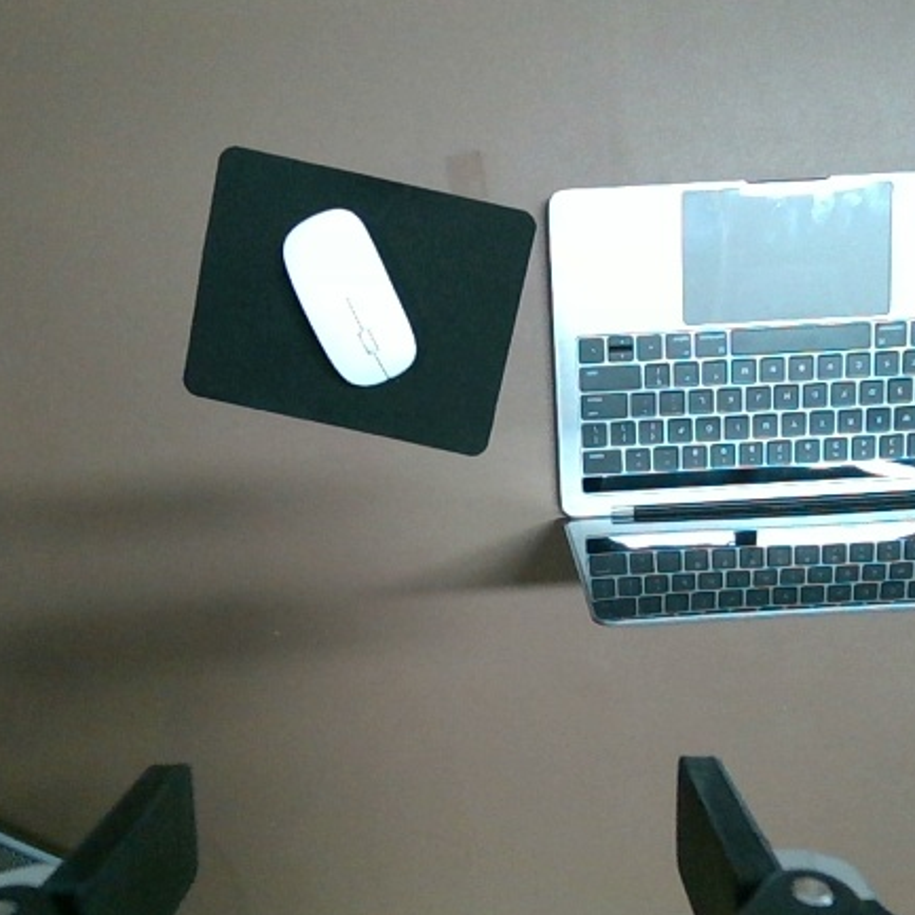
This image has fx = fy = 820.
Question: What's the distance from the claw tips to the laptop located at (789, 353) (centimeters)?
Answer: 44 cm

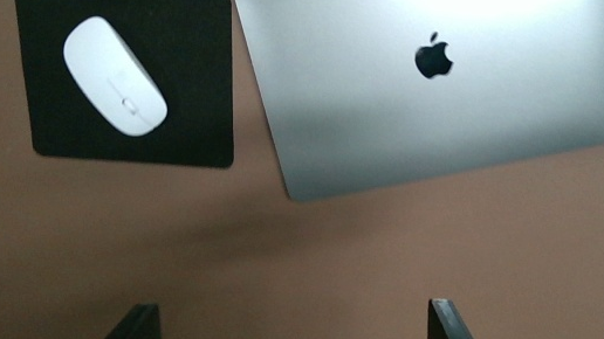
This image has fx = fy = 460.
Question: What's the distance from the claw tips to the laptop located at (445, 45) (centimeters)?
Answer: 28 cm

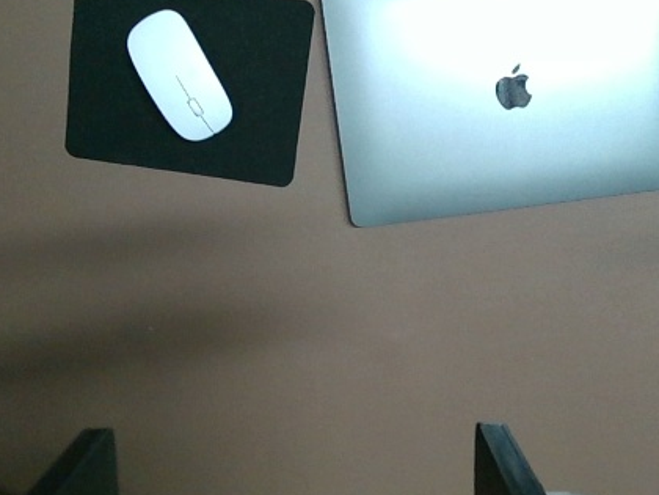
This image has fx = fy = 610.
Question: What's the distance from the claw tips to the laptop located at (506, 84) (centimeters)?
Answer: 43 cm

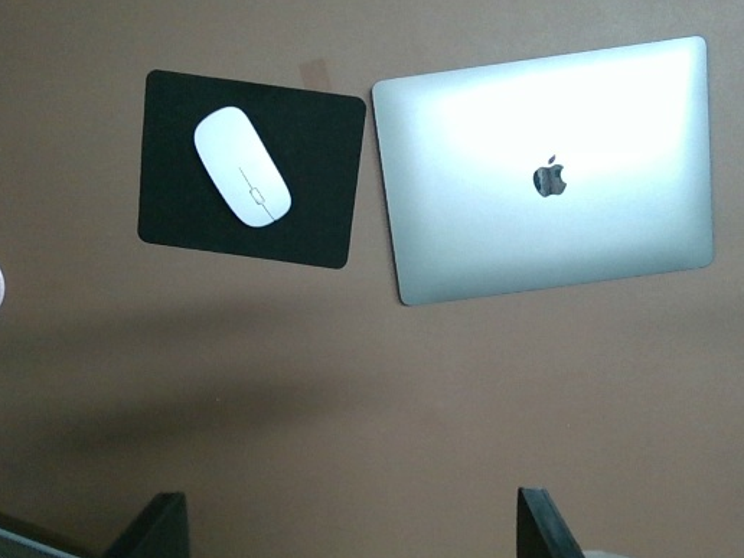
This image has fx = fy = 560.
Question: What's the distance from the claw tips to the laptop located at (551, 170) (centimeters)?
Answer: 43 cm

